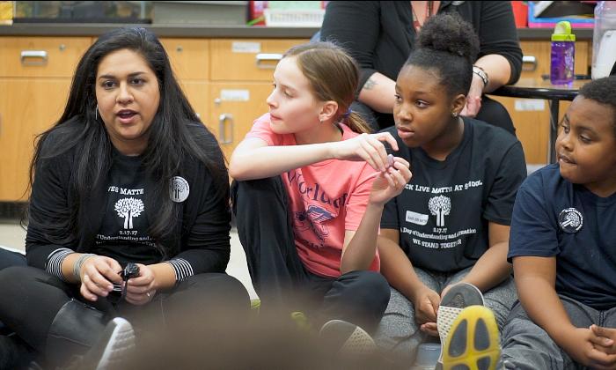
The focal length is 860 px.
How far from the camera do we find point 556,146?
6.06ft

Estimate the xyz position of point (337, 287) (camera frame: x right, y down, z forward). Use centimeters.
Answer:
(6, 22, 180)

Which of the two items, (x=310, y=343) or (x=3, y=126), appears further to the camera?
(x=3, y=126)

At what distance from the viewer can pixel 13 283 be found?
70.8 inches

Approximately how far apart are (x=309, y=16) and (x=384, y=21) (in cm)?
157

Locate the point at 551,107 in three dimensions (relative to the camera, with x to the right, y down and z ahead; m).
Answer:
(0.76, -0.24, 2.67)

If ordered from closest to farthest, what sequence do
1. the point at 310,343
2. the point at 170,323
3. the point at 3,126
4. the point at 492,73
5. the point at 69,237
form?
the point at 310,343, the point at 170,323, the point at 69,237, the point at 492,73, the point at 3,126

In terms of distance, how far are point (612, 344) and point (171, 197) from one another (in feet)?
3.22

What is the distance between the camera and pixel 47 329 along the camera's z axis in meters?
1.75

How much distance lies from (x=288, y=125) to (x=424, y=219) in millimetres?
412

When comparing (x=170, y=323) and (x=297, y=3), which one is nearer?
(x=170, y=323)

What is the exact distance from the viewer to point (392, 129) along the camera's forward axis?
2189 millimetres

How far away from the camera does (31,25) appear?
3.86 metres

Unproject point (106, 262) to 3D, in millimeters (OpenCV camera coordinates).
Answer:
(-413, 158, 1758)

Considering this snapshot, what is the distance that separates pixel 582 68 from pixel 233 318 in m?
2.92

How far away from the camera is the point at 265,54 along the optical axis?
386 cm

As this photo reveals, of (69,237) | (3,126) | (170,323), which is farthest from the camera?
(3,126)

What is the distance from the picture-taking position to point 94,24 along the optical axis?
12.9 feet

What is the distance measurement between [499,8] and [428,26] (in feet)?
1.90

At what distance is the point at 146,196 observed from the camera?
194cm

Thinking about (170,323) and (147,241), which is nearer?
(170,323)

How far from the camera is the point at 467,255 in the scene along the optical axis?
6.78ft

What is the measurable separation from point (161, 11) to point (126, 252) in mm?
2264
